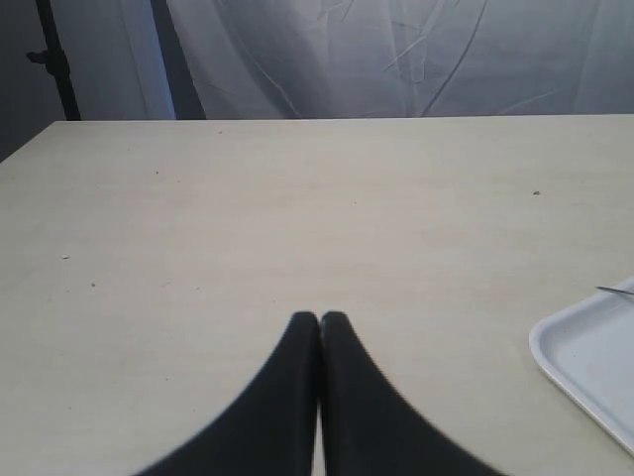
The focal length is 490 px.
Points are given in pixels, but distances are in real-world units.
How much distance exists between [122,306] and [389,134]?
1.309ft

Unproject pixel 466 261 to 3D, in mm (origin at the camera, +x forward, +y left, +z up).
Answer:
(413, -127, -39)

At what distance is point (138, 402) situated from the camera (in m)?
0.308

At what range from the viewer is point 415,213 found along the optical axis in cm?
47.6

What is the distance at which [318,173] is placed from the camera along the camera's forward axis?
0.553 m

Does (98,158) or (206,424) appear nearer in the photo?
(206,424)

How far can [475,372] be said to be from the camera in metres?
0.318

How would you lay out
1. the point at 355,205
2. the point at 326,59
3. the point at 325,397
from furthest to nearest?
the point at 326,59 > the point at 355,205 > the point at 325,397

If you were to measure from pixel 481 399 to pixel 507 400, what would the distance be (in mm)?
15

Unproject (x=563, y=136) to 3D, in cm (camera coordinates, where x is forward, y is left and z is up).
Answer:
(61.3, -30.9, 9.9)

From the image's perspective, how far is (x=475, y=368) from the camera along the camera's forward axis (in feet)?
1.054

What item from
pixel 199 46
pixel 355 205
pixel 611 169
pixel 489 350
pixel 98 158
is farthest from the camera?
pixel 199 46

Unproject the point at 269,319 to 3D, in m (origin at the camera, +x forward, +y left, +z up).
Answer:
(0.363, 0.034, -0.077)

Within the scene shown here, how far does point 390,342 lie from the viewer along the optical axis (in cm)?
34.1

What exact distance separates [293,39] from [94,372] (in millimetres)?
644

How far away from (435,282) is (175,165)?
34.2cm

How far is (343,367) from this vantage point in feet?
0.290

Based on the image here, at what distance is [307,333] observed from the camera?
0.102 m

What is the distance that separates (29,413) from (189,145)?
38.7cm

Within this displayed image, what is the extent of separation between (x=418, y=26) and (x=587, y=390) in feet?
2.000

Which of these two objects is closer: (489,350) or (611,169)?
(489,350)

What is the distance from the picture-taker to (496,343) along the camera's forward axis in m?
0.338

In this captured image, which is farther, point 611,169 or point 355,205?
point 611,169
